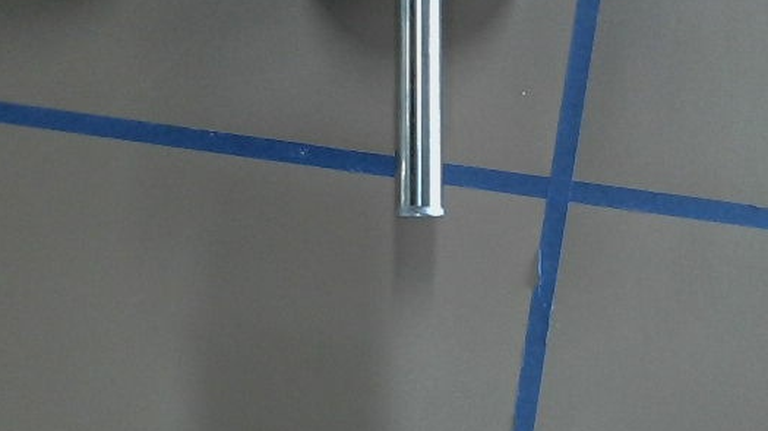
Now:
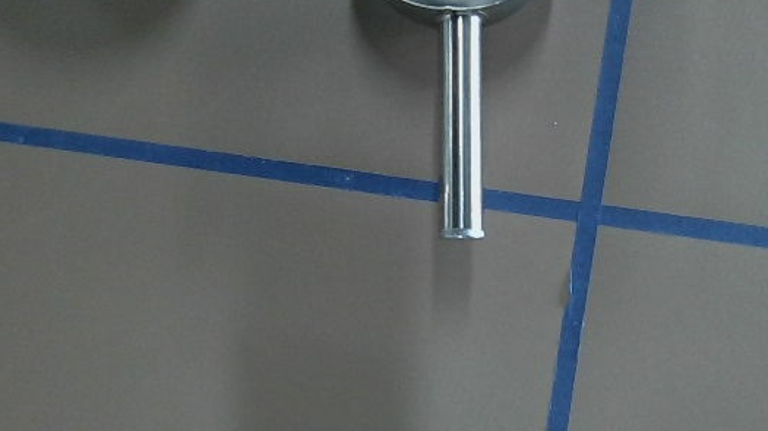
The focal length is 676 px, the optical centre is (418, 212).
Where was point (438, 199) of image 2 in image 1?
[395, 174]
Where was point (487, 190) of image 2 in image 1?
[451, 165]
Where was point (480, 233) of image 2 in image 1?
[439, 210]
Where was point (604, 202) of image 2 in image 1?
[576, 178]
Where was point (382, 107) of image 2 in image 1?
[339, 76]
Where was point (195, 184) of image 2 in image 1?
[138, 159]
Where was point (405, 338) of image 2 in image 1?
[365, 322]
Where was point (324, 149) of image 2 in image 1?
[276, 121]
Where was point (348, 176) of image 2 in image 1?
[303, 150]
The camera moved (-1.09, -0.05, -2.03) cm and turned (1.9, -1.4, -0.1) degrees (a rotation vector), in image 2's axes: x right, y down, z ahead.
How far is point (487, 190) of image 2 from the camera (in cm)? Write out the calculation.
In image 1: (451, 165)
Lens distortion: small
Without the rotation = (451, 165) rotated by (-1.9, 1.4, 0.1) degrees = (468, 188)
Shift in x = 468 - 487 = -19 px
Pixels from centre = 468 - 418 = 50 px
Depth = (focal length * move right - pixels from centre * move ahead) / shift = (676 * (-1.09) - 50 * (-2.03)) / (-19) = (-736.84 - (-101.5)) / (-19) = -635.34 / (-19) = 33.4 cm
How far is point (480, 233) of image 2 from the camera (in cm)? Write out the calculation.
In image 1: (439, 210)
Lens distortion: small
Without the rotation = (439, 210) rotated by (-1.9, 1.4, 0.1) degrees = (456, 232)
Shift in x = 456 - 480 = -24 px
Pixels from centre = 456 - 418 = 38 px
Depth = (focal length * move right - pixels from centre * move ahead) / shift = (676 * (-1.09) - 38 * (-2.03)) / (-24) = (-736.84 - (-77.14)) / (-24) = -659.7 / (-24) = 27.5 cm
